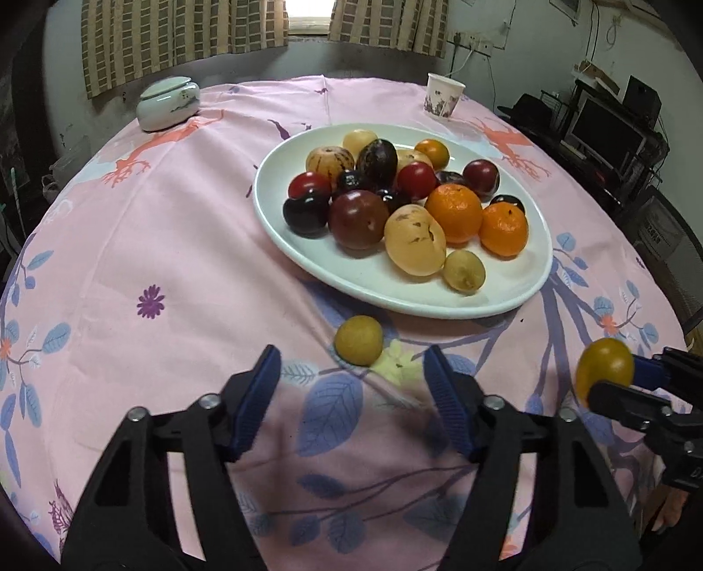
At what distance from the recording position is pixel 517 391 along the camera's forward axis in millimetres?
136

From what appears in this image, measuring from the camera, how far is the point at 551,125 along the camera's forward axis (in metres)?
0.87

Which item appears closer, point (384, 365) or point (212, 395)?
point (212, 395)

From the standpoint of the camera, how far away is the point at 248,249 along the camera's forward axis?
17.9 cm

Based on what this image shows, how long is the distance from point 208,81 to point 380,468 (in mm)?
1276

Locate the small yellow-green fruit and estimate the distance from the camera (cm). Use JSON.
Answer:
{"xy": [358, 339], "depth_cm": 13.0}

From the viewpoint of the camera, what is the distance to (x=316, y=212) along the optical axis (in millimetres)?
173

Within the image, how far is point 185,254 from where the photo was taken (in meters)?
0.18

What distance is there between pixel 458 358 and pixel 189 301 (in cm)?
17.6

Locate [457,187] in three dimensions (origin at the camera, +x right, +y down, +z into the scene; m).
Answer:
(0.079, -0.068, 0.184)

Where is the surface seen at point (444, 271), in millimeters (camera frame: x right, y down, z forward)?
(59, -5, 164)

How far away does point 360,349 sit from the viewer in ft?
0.42

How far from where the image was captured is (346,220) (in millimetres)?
162

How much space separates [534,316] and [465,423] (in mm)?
151

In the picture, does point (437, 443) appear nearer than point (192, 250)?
Yes

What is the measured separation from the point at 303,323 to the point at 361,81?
0.65 meters

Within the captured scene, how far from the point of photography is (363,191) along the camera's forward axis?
168 millimetres

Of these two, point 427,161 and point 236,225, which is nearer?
point 236,225
